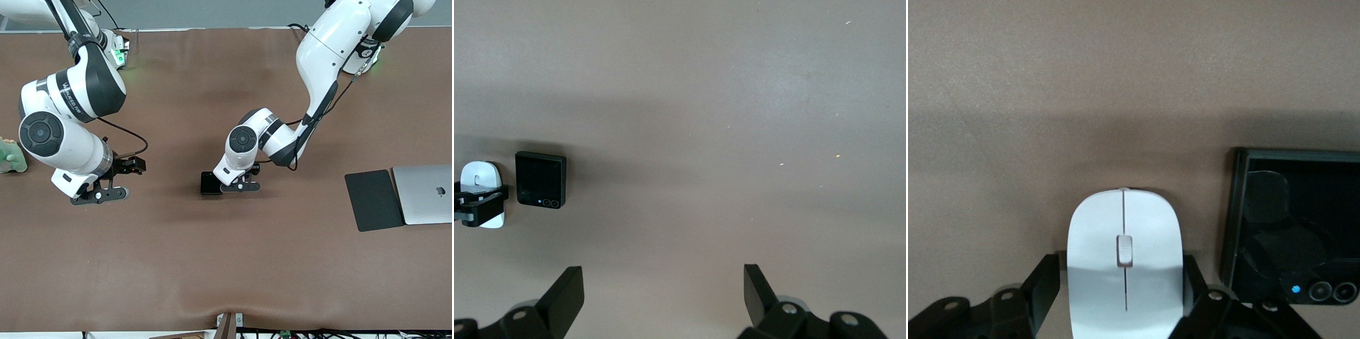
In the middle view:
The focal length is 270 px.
<question>Determine whether the phone at <541, 178> is narrower than 4 inches. Write 1 for yes and 0 for no.</question>
<answer>1</answer>
<question>How far is the phone at <541, 178> from where the picture was taken?</question>
<answer>Relative to the camera, the phone at <541, 178> sits at a depth of 16.2 inches.</answer>
